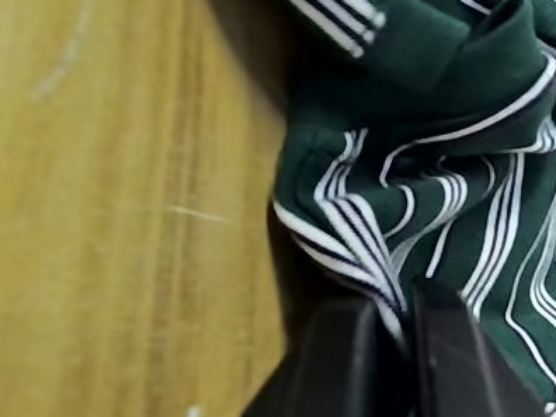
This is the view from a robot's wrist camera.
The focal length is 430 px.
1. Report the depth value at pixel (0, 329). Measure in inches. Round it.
The camera sees pixel (0, 329) at a depth of 3 inches.
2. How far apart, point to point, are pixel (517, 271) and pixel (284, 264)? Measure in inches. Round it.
Pixel (284, 264) lies at a distance from pixel (517, 271) of about 3 inches.
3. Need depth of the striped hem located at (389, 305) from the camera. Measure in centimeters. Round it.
The striped hem located at (389, 305) is at a depth of 8 centimeters.
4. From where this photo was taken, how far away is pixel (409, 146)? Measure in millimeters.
Pixel (409, 146) is at a depth of 106 millimeters.
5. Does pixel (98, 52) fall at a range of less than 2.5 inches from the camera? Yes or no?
no
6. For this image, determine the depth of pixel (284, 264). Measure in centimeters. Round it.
The estimated depth of pixel (284, 264) from the camera is 11 centimeters.
